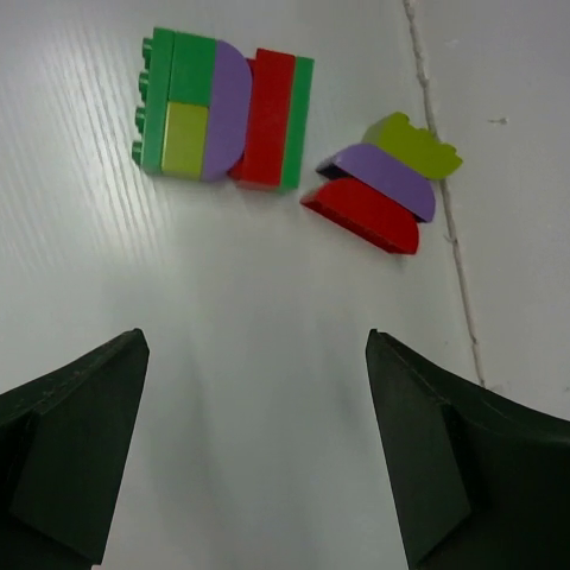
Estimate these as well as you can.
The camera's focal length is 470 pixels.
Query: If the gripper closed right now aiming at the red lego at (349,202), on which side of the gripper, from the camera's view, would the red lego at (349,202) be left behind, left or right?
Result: right
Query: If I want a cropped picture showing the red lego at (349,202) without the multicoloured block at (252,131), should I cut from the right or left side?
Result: left
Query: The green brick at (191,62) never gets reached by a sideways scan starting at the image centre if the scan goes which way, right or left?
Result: right
